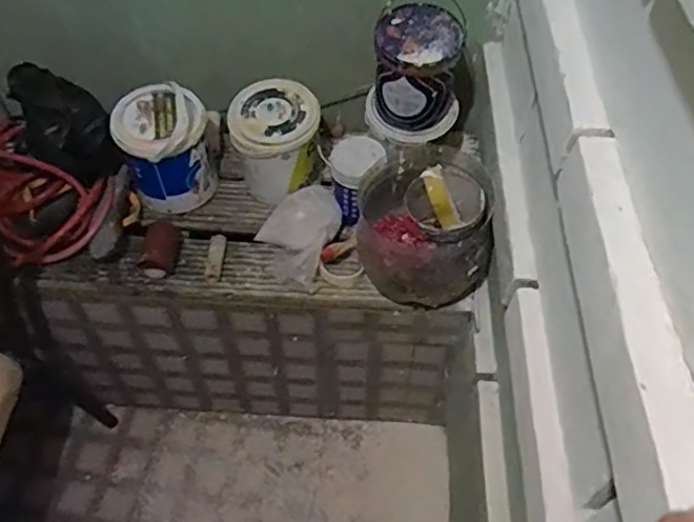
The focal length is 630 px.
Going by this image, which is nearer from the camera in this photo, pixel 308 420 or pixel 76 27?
pixel 76 27

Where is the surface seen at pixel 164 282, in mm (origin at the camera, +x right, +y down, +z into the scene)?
(-340, 40, 1166)

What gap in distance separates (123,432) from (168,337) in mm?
414

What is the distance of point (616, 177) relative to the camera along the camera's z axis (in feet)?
2.070

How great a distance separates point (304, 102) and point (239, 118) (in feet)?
0.407

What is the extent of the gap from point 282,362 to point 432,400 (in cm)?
35.9

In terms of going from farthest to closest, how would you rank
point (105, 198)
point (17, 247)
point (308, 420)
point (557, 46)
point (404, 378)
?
point (308, 420)
point (404, 378)
point (105, 198)
point (17, 247)
point (557, 46)

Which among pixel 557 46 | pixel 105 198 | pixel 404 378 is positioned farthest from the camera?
pixel 404 378

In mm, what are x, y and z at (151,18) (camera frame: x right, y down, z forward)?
(-401, -498, 1287)

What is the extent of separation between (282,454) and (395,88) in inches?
34.90

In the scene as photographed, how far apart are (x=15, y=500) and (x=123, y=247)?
61.4cm

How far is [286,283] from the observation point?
3.875 feet

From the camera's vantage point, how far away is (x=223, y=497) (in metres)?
1.436

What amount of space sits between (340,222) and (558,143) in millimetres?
562

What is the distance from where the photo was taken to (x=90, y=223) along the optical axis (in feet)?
3.913

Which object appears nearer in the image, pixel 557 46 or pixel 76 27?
pixel 557 46

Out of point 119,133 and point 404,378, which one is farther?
point 404,378

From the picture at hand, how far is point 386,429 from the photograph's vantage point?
1.528 meters

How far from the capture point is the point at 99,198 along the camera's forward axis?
1207mm

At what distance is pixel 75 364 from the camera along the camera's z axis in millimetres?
1409

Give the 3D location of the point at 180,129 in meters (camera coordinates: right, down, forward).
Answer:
(-0.295, -0.232, 1.109)

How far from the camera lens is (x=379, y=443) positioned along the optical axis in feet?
4.912

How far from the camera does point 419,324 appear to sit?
1.195m
